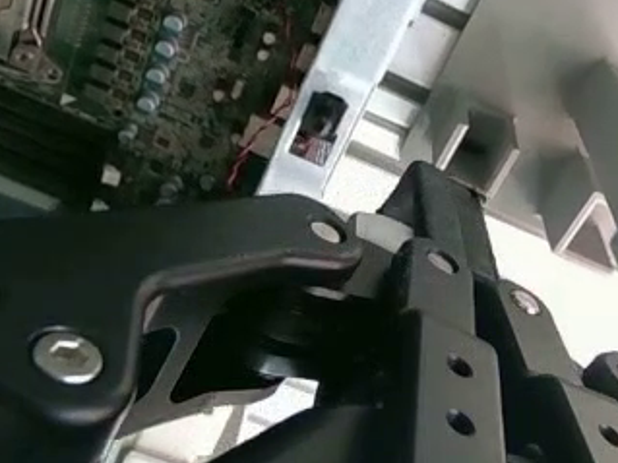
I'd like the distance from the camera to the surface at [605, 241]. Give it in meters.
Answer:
About 0.383 meters from the camera.
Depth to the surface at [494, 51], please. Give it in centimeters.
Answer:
I'd estimate 34.5 centimeters.
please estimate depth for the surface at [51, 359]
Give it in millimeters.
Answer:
That's 76 millimeters.
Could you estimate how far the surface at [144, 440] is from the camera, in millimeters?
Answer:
268 millimeters, roughly.
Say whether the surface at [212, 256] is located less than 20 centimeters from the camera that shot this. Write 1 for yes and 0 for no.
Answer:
1
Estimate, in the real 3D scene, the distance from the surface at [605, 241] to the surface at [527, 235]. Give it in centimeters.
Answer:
Looks like 4.0 centimeters.
